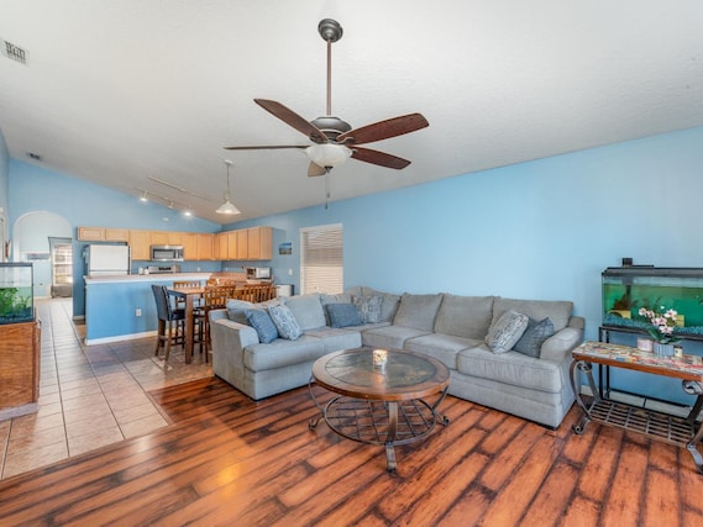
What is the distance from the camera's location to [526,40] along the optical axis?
2023mm

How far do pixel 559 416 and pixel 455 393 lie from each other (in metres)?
0.89

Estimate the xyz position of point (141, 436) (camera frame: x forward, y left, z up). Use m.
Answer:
(2.51, 1.59, -1.31)

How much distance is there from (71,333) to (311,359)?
5277 mm

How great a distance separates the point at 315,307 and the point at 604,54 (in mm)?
3636

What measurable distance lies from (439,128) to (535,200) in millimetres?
1393

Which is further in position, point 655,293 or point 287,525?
point 655,293

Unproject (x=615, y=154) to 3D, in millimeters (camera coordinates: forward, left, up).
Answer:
(3073, -2517, 1033)

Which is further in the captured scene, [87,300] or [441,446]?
[87,300]

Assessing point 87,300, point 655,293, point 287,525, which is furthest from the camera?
point 87,300

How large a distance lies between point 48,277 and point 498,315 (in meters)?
13.7

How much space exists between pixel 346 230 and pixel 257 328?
9.29 feet

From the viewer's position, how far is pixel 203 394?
3.30 metres

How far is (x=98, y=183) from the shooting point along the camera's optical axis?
7.53 meters

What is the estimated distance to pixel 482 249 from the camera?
4035 millimetres

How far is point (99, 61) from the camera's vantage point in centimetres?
291

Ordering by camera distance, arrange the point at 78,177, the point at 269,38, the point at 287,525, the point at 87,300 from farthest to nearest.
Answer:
the point at 78,177, the point at 87,300, the point at 269,38, the point at 287,525

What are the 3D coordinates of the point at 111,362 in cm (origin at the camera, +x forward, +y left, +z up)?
(432, 313, -129)

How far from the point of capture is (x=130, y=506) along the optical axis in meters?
1.80

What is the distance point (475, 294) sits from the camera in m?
4.11

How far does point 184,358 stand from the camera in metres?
4.42

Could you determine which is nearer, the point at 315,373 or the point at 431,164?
the point at 315,373

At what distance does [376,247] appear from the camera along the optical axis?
5.26m
